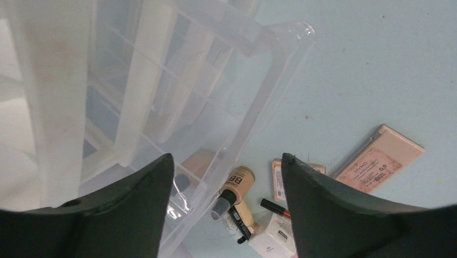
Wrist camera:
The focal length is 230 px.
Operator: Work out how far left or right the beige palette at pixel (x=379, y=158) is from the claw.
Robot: In the left-right direction, the beige palette at pixel (x=379, y=158) is displaced from the claw by 16.8 cm to the right.
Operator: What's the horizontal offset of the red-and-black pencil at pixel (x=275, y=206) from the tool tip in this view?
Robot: Compared with the fingertips, the red-and-black pencil at pixel (x=275, y=206) sits off to the side by 7.4 cm to the right.
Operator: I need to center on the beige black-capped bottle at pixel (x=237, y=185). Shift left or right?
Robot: Horizontally, the beige black-capped bottle at pixel (x=237, y=185) is offset from the gripper to the right.
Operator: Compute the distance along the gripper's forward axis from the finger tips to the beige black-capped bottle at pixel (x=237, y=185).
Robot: Looking down the gripper's axis, the fingertips are behind the beige black-capped bottle at pixel (x=237, y=185) by 7.0 cm.
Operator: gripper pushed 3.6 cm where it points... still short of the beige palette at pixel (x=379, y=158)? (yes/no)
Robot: Yes
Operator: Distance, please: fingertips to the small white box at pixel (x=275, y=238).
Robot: The small white box at pixel (x=275, y=238) lies roughly 24.7 cm from the fingertips.
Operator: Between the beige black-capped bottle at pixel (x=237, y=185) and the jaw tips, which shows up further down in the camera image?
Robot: The beige black-capped bottle at pixel (x=237, y=185) is further down in the camera image.
